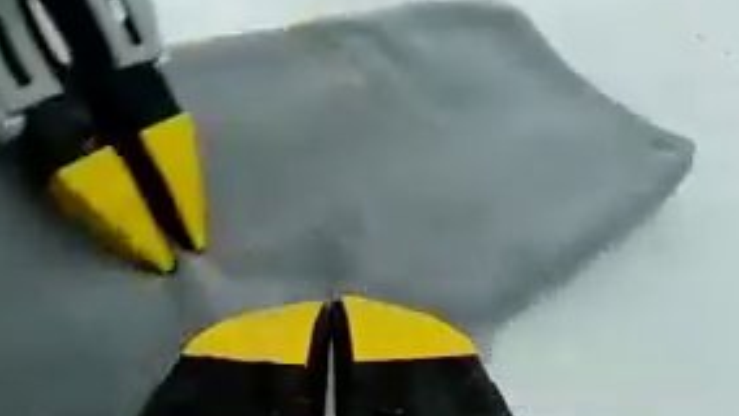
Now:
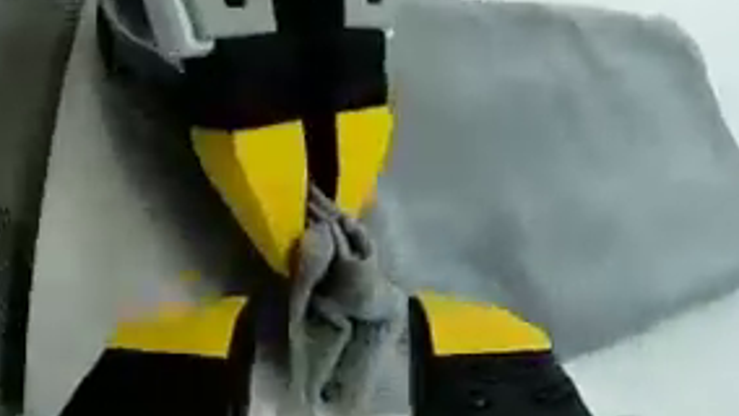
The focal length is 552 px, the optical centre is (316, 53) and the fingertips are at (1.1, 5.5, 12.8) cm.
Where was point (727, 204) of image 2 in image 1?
[599, 137]
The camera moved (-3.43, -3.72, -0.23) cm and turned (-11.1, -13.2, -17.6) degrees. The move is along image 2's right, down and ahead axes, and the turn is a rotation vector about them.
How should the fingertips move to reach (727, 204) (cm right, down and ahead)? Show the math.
Same point in image 1: (599, 137)
Lens distortion: too large to triangulate
Depth: about 24.5 cm
Right of the camera: about 23.8 cm
Down from the camera: about 8.8 cm
Offset = (right, down, depth) - fingertips = (23.8, 8.8, 24.5) - (1.1, 5.5, 12.8) = (22.7, 3.3, 11.7) cm
Would the fingertips close on that exact spot? no
